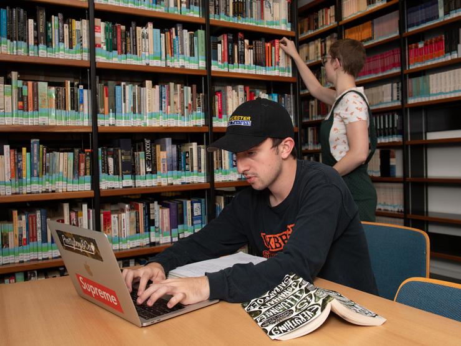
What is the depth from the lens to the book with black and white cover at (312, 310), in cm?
83.2
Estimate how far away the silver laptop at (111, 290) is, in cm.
92.7
